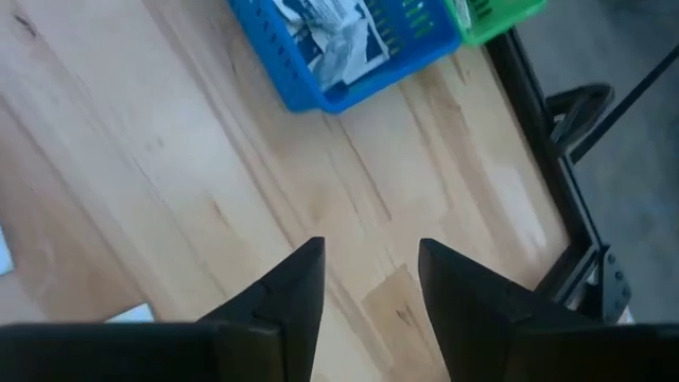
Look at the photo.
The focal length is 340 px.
The range from the camera to the smooth wood table located at x=159, y=191 is 17.5 centimetres.
Comparing the surface at x=33, y=249 with the surface at x=317, y=50, the object at greater depth is the surface at x=317, y=50.
Of the surface at x=493, y=244 and the surface at x=429, y=56, the one farther from the camera is the surface at x=493, y=244.
Between the surface at x=462, y=72 and the surface at x=189, y=304, the nearer to the camera turns out to be the surface at x=189, y=304.
